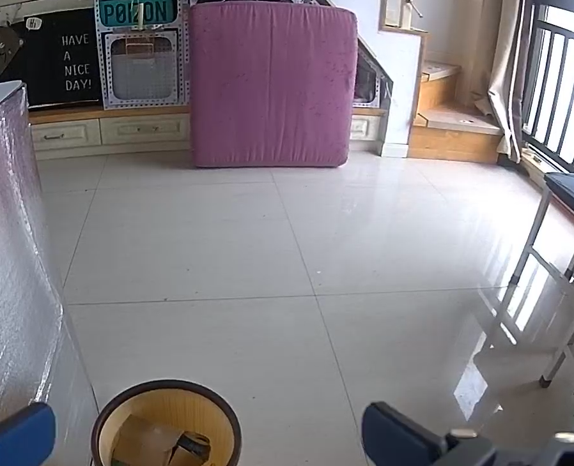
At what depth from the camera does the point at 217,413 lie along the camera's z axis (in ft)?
2.508

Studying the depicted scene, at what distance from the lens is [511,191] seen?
2311 mm

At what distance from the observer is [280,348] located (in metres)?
1.232

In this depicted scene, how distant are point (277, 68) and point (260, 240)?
0.786 meters

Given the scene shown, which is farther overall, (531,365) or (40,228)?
(531,365)

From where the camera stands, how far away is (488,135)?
2.497m

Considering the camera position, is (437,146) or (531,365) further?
(437,146)

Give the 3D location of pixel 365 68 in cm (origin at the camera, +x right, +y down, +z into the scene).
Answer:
(39.8, -80.5, 222.8)

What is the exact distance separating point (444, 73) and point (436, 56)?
0.176m

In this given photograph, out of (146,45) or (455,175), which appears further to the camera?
(455,175)

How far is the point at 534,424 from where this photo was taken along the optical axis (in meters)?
1.067

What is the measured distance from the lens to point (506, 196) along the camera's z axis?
2252 mm

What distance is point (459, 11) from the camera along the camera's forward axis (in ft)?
8.379

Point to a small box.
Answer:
(186, 456)

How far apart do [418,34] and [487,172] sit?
2.736 feet

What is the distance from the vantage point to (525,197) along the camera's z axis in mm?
2273

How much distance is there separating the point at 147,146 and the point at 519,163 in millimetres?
2076

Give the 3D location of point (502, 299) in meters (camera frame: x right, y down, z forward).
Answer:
(0.746, 0.206, 1.511)
